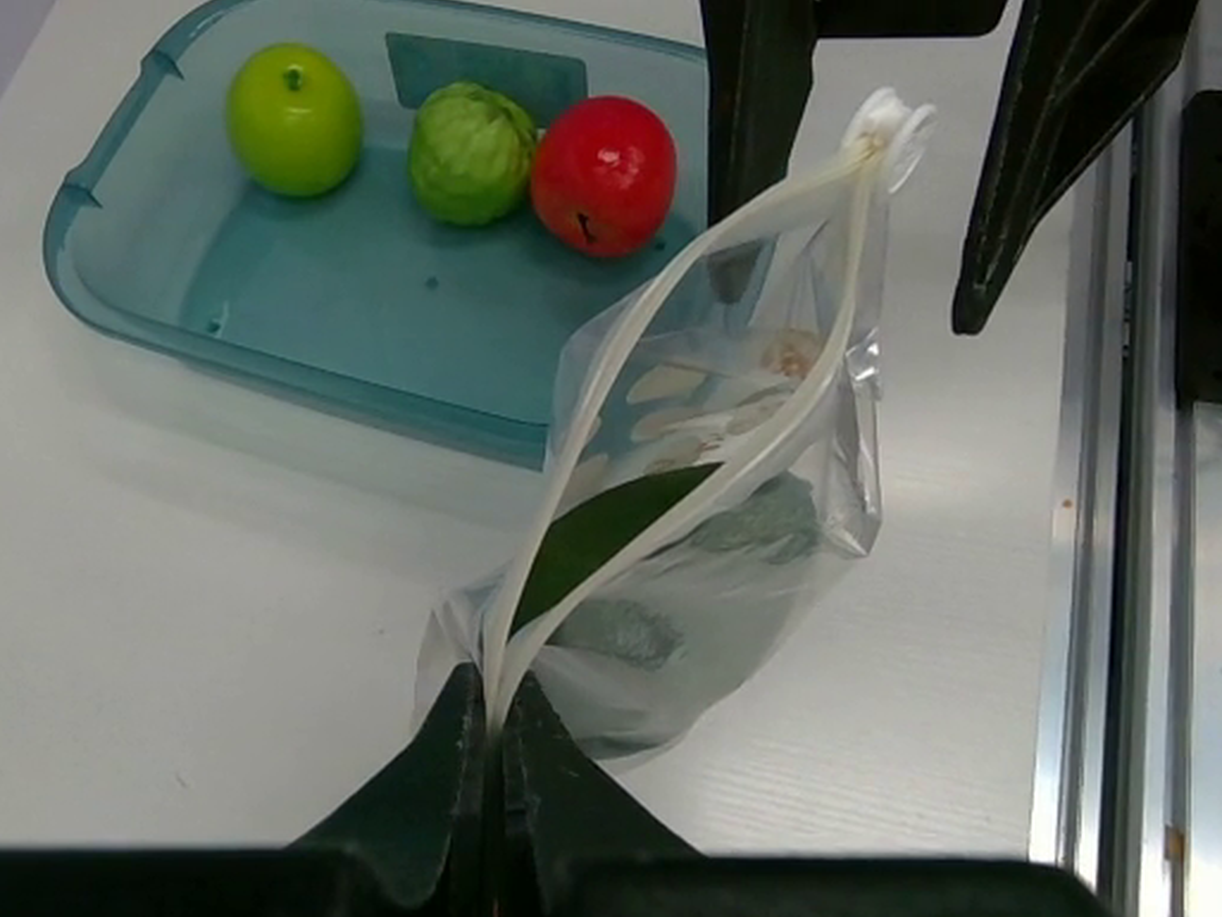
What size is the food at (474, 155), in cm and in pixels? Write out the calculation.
Physical size ≈ 6.6 cm
Opposite edges: (410, 143), (529, 166)
Apparent size = √((529 − 410)² + (166 − 143)²) = 121 px
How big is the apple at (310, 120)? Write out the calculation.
Physical size ≈ 7.5 cm
Opposite edges: (227, 120), (360, 120)
Apparent size = 360 − 227 = 133 px
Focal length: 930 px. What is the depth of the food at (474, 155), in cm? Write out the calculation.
Depth = focal length × physical size / apparent size = 930 × 6.6 / 121 = 50.7 cm
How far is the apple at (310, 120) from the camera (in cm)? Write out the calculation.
Depth = focal length × physical size / apparent size = 930 × 7.5 / 133 = 52.4 cm
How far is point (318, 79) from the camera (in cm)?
51.9
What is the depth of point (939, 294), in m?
0.505
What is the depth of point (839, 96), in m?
0.560
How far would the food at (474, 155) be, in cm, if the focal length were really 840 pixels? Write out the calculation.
Depth = focal length × physical size / apparent size = 840 × 6.6 / 121 = 45.8 cm
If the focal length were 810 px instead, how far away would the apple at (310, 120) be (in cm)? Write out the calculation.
Depth = focal length × physical size / apparent size = 810 × 7.5 / 133 = 45.7 cm
